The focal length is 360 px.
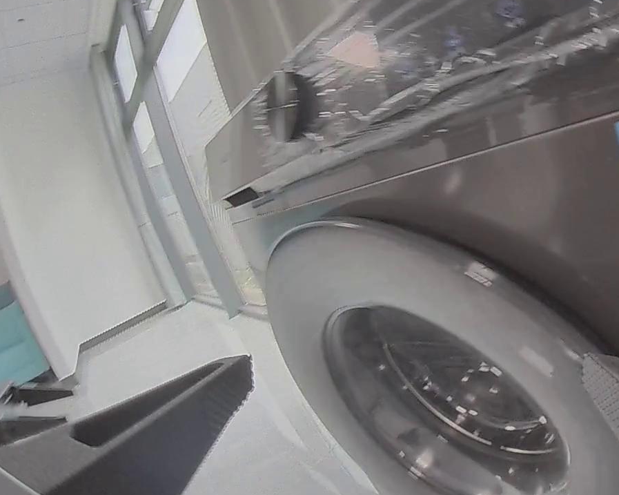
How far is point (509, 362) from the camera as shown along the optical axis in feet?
0.720

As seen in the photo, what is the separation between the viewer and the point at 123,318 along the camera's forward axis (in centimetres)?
378.0

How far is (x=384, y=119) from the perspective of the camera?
0.675 feet

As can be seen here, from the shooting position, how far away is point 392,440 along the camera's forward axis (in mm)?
473

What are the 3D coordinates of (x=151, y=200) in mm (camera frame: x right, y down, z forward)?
(-1680, -441, 3792)

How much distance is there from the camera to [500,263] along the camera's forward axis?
195 millimetres

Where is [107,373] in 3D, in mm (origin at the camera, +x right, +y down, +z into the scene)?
(-1604, 1004, 2760)

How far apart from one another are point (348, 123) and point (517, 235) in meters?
0.133

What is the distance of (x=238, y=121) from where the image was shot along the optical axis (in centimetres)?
39.7

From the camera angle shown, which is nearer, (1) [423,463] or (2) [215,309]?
(1) [423,463]

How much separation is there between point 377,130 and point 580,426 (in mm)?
254

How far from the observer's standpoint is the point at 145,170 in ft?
12.374

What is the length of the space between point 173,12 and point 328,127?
2320 millimetres

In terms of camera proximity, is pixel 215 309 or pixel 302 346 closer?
pixel 302 346

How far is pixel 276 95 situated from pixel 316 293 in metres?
0.196

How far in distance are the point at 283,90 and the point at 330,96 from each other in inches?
2.24

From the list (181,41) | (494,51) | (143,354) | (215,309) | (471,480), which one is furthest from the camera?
(215,309)

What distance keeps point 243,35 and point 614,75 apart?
43.02 inches

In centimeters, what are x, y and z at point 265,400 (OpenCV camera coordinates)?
(-19.9, 62.6, 148.9)

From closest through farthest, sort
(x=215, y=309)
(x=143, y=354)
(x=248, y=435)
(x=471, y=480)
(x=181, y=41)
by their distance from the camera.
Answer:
1. (x=471, y=480)
2. (x=248, y=435)
3. (x=181, y=41)
4. (x=143, y=354)
5. (x=215, y=309)

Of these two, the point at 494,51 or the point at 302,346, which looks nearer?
the point at 494,51

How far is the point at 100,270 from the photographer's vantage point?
3.668 metres

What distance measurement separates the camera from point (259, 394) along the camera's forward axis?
1.555 metres
